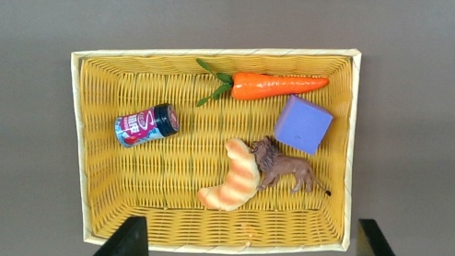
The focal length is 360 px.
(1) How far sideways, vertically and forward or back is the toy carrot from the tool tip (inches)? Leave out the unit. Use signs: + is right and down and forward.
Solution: -1.3, -1.4, 13.9
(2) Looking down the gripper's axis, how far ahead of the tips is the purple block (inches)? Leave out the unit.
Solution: 12.9
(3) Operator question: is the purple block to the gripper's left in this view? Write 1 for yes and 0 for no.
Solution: 0
